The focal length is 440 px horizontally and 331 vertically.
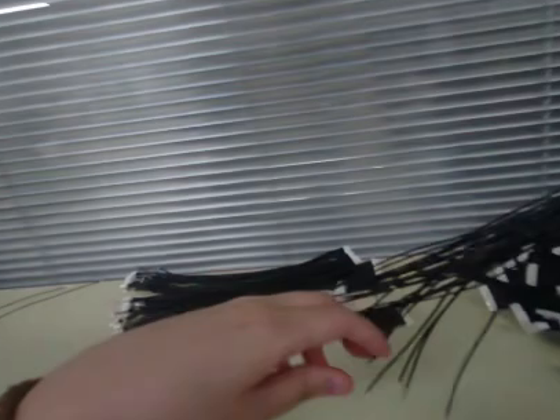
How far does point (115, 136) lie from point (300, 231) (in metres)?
0.308

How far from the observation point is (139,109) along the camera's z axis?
0.541 metres

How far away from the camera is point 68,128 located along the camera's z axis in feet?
1.847

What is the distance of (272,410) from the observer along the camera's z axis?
19.5 cm

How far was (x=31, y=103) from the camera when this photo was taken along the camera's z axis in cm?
54.6

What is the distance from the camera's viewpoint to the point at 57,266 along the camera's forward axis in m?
0.701

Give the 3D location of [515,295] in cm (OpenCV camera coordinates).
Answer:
(23.5, 11.2, 47.0)

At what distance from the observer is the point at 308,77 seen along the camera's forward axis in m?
0.512

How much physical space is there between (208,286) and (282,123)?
303mm

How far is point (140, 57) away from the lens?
0.510 metres

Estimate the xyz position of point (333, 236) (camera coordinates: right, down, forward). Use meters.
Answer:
(0.073, 0.046, 0.613)

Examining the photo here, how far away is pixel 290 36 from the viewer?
49.0 cm

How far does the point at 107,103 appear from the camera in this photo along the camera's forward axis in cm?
54.1

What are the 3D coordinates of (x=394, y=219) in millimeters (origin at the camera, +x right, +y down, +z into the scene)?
(153, 16, 605)
